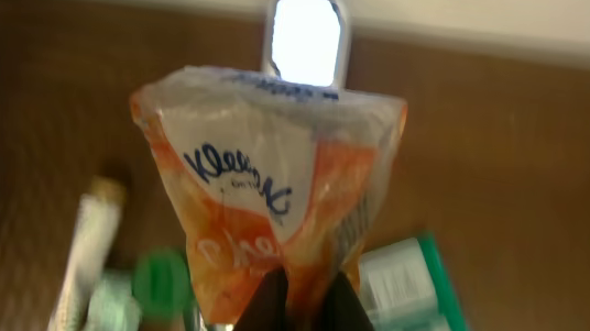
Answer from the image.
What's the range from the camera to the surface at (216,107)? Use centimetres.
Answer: It's about 8.2cm away.
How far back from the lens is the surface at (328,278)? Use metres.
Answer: Around 0.083m.
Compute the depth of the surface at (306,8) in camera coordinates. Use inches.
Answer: About 15.8in from the camera.
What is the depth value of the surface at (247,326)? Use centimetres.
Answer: Its depth is about 6.5cm.
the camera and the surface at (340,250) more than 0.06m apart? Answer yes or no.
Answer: Yes.
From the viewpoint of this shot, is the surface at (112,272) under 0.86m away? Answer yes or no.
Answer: Yes.
